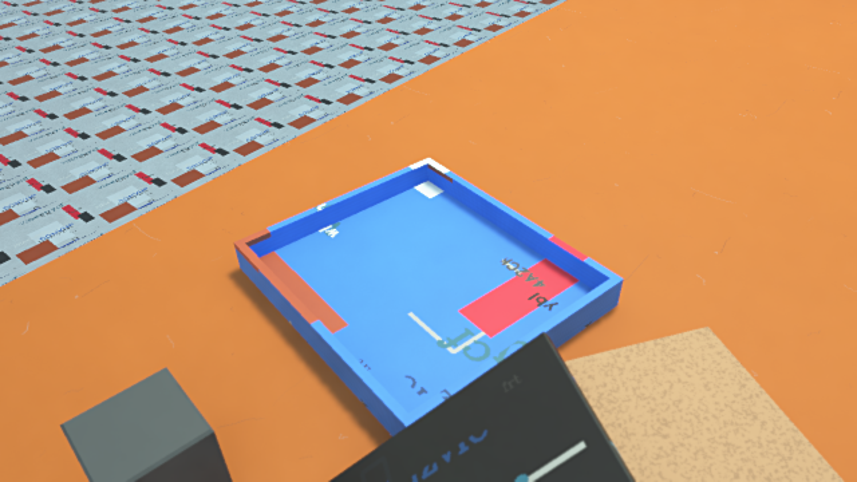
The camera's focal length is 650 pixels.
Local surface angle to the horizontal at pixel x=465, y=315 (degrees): 0 degrees
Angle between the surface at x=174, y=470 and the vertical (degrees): 0 degrees
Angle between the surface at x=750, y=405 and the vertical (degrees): 90 degrees
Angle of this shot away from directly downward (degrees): 52 degrees
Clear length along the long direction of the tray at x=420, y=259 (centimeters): 13 cm
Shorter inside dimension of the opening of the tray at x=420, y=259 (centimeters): 11 cm
